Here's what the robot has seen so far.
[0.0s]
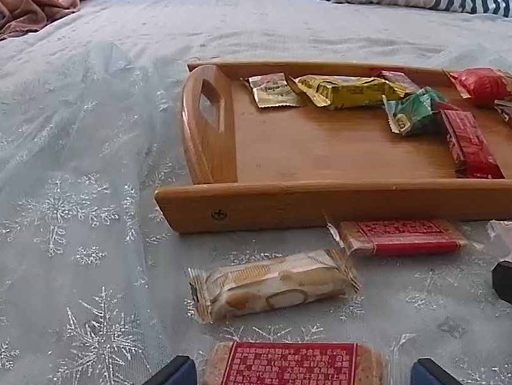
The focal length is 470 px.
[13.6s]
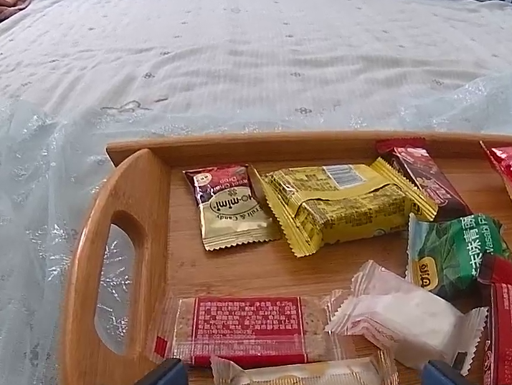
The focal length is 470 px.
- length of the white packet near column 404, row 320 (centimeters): 5
